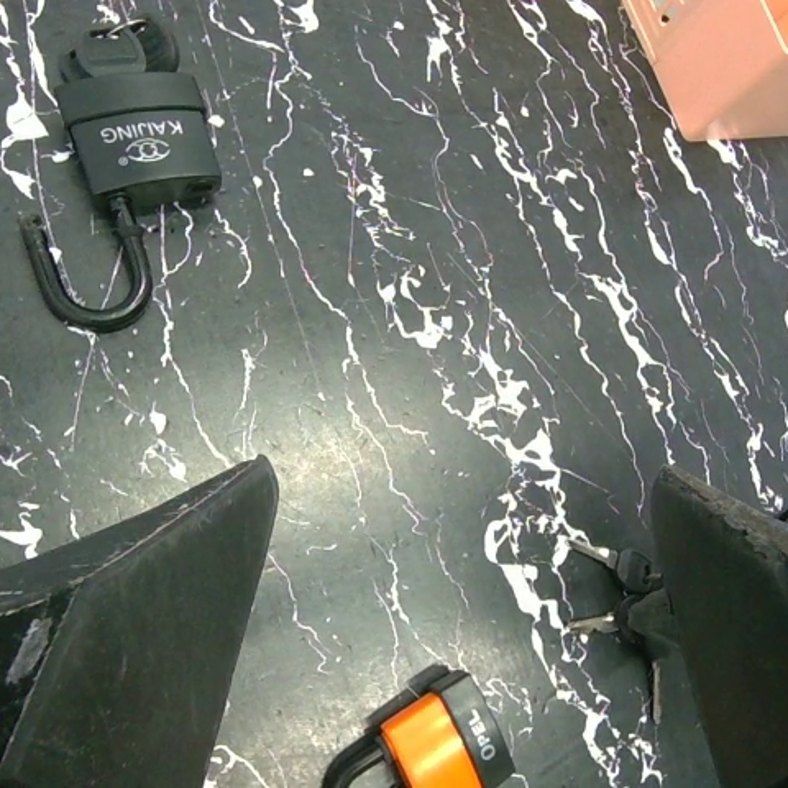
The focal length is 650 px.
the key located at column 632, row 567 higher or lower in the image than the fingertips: lower
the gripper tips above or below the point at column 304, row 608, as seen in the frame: above
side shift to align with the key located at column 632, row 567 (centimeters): right: 8.9
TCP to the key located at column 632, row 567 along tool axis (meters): 0.069
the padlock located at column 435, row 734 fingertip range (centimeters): 15.7
